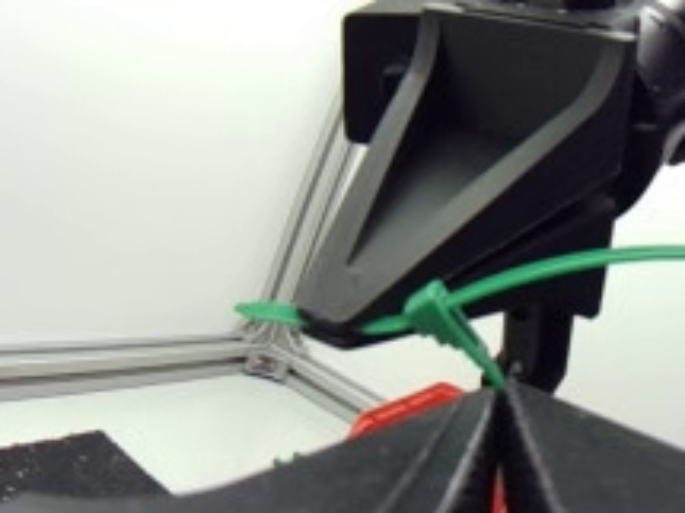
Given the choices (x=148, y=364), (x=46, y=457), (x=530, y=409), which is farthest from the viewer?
(x=148, y=364)

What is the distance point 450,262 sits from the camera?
118 millimetres

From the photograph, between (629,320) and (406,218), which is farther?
(629,320)

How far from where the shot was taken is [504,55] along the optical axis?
144 mm

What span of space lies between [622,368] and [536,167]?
0.697 meters

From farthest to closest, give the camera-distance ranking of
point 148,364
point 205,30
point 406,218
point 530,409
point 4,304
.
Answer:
point 148,364 → point 205,30 → point 4,304 → point 406,218 → point 530,409

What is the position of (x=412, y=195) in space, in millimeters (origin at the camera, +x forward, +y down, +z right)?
(131, -11, 13)

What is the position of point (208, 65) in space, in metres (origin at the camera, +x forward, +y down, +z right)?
(0.735, -0.196, -0.146)

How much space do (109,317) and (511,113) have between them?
0.688 meters

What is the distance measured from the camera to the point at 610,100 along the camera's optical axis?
12.9 cm

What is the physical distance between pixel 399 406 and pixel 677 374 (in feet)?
1.040

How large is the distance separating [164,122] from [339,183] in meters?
0.290

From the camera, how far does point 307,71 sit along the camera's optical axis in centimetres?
87.0

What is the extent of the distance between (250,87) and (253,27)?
0.232 feet

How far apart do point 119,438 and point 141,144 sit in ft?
0.931

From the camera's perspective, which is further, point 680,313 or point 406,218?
point 680,313

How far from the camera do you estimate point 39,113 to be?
0.593 meters

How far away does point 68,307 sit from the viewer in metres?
0.704

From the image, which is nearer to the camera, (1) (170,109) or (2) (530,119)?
(2) (530,119)

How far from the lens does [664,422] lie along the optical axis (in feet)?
2.373

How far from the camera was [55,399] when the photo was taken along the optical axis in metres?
0.659

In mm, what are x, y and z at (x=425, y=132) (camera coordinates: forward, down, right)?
(145, -25, 17)

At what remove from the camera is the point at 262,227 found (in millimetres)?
923
